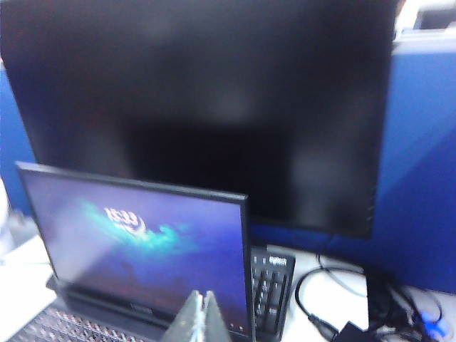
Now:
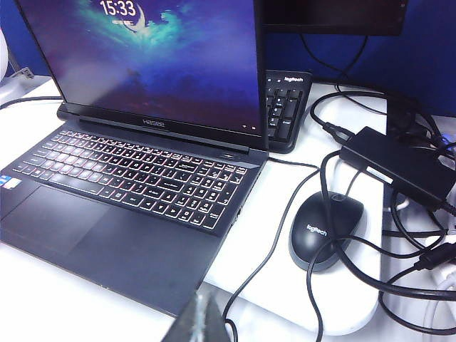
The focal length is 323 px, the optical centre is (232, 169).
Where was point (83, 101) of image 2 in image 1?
[74, 280]
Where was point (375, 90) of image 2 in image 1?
[354, 264]
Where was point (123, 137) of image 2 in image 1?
[109, 321]
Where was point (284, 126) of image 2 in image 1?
[271, 316]
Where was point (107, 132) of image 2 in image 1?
[93, 313]
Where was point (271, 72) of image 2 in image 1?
[255, 250]
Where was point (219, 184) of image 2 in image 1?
out of view
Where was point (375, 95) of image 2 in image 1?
[354, 270]
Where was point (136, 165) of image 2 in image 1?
out of view
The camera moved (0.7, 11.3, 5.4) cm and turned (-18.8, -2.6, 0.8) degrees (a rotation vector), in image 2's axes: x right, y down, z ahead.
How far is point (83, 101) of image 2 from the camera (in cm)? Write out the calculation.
Same point in image 1: (74, 280)
Lens distortion: small
Corrected for the turn = (74, 280) rotated by (18.8, 2.6, -0.8) degrees = (101, 171)
Shift in y = 171 - 101 = 70 px
Pixels from centre = 171 - 169 = 2 px
Depth = (focal length × move down - pixels from centre × move ahead) / shift = (323 × 11.3 - 2 × 5.4) / 70 = (3649.9 - 10.8) / 70 = 3639.1 / 70 = 52.0 cm
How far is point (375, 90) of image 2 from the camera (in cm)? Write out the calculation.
Same point in image 1: (354, 264)
Lens distortion: small
Corrected for the turn = (354, 264) rotated by (18.8, 2.6, -0.8) degrees = (366, 154)
Shift in y = 154 - 90 = 64 px
Pixels from centre = 154 - 169 = -15 px
Depth = (focal length × move down - pixels from centre × move ahead) / shift = (323 × 11.3 - (-15) × 5.4) / 64 = (3649.9 - (-81)) / 64 = 3730.9 / 64 = 58.3 cm
